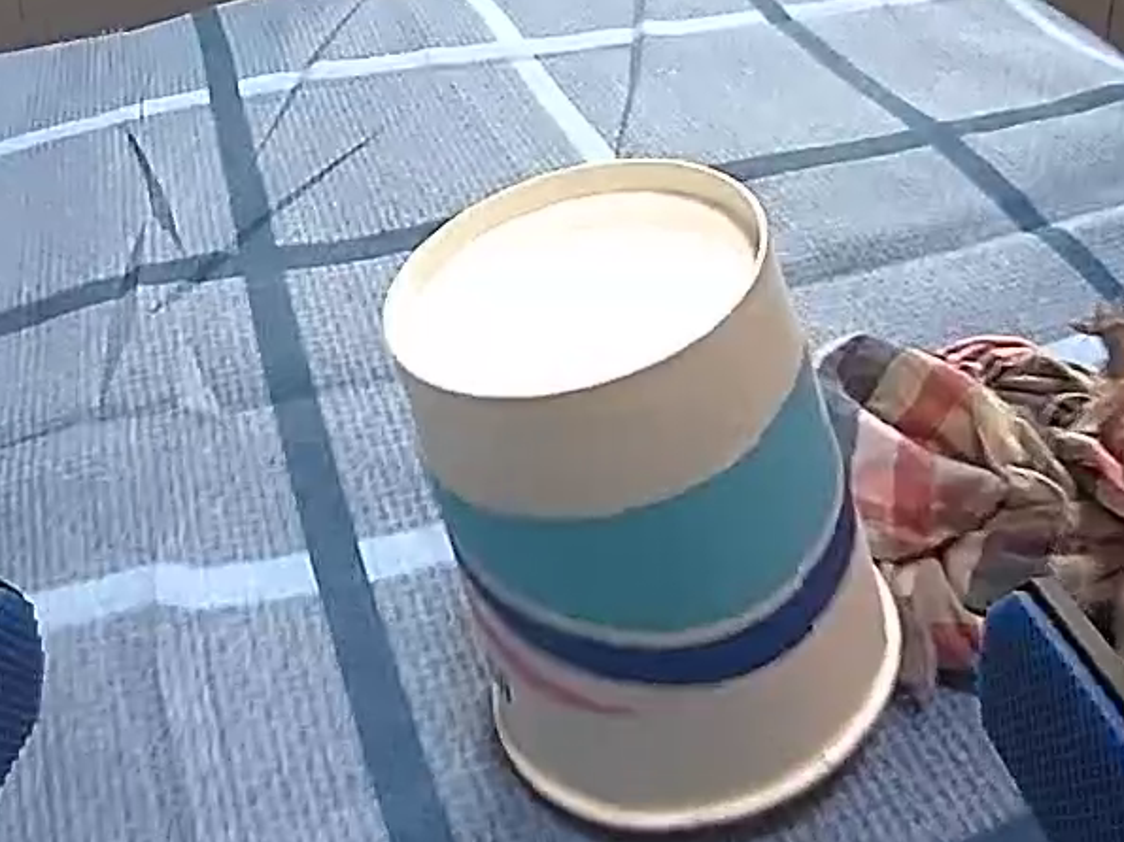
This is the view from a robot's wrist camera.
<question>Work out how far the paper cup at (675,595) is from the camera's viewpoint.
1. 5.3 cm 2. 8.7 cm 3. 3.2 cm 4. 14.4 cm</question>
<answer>4</answer>
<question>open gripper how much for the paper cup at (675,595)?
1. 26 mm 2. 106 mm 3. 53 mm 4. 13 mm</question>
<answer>3</answer>
